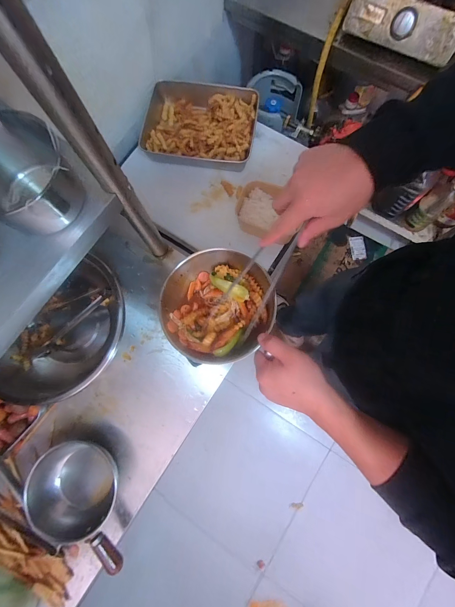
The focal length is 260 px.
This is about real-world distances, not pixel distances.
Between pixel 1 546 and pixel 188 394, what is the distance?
0.420 meters

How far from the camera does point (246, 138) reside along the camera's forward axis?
28.24 inches

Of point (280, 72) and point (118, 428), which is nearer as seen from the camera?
point (118, 428)

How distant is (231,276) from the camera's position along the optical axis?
1.487 ft

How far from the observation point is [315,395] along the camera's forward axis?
1.066ft

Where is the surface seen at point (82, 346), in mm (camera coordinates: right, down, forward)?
(-331, 97, 600)

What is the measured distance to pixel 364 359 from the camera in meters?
0.402

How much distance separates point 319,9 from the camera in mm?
760

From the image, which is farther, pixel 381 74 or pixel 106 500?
pixel 381 74

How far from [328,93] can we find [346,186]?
1.060m

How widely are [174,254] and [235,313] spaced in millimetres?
259

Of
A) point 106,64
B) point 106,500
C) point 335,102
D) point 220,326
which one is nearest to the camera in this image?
point 220,326

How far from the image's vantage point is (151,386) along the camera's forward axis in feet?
1.828

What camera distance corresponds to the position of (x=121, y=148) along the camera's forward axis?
2.505 ft

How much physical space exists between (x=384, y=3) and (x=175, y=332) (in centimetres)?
92.6

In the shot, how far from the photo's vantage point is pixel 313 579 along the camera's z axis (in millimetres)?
1172

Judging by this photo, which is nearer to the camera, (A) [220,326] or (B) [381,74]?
(A) [220,326]

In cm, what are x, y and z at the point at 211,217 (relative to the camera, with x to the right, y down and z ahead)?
(-4.4, -22.8, 69.8)

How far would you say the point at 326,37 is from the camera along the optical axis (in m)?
0.740

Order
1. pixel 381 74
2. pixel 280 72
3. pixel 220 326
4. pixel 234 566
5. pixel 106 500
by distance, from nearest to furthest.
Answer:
pixel 220 326 → pixel 106 500 → pixel 381 74 → pixel 280 72 → pixel 234 566

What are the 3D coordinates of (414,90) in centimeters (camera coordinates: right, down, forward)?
(50.9, -57.9, 71.1)

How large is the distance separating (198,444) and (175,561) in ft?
1.610

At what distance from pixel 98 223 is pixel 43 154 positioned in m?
0.114
